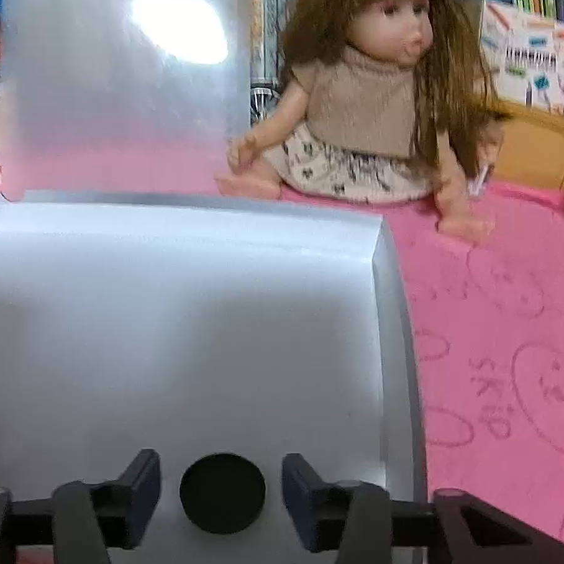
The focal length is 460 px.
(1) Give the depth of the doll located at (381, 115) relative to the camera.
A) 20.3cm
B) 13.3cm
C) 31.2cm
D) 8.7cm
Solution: C
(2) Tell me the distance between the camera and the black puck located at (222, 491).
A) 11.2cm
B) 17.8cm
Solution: B
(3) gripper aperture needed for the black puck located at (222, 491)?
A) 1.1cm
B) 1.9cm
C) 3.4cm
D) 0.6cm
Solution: C
